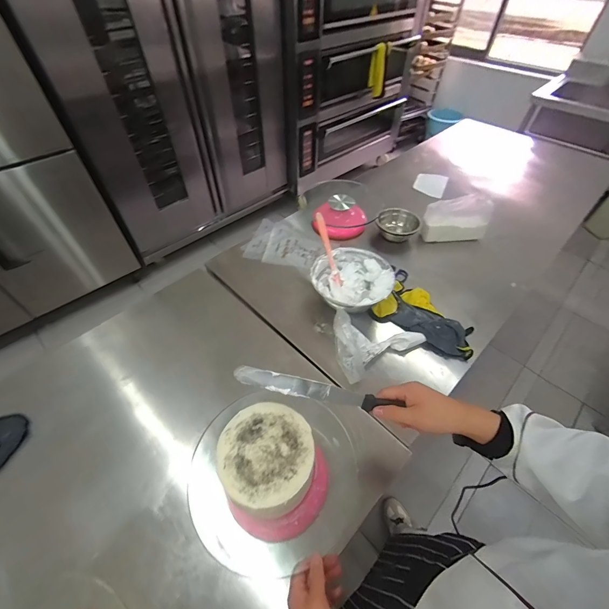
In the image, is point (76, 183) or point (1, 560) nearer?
point (1, 560)

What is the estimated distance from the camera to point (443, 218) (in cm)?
104.4

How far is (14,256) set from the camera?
1436mm

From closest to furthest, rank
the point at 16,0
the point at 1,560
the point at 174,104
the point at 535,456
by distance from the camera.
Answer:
the point at 535,456 < the point at 1,560 < the point at 16,0 < the point at 174,104

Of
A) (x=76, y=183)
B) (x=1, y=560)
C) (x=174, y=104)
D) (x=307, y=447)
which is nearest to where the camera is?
(x=307, y=447)

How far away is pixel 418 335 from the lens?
785 millimetres

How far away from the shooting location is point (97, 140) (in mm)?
1354

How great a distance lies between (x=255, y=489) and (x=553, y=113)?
2.89 metres

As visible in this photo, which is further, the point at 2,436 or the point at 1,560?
the point at 2,436

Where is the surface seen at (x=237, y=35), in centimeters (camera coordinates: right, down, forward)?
(-42.0, -169.9, 194.2)

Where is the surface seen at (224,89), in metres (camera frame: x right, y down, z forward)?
(-0.405, -1.089, 1.555)

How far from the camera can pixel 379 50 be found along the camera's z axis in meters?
1.87

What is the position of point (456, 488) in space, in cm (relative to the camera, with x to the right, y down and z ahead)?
(58.4, 70.4, 117.9)

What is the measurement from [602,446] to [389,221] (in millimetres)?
852

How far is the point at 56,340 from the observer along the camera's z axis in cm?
163.4

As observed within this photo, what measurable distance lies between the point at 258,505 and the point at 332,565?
0.19 meters

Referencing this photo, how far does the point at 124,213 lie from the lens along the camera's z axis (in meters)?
1.59

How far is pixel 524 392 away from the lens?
1585 millimetres

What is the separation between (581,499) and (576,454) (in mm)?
48

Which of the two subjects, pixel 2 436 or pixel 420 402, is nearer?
pixel 420 402

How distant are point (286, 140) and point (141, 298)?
137.8 centimetres

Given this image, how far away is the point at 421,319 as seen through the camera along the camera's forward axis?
813 mm

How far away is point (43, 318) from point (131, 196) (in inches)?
33.83
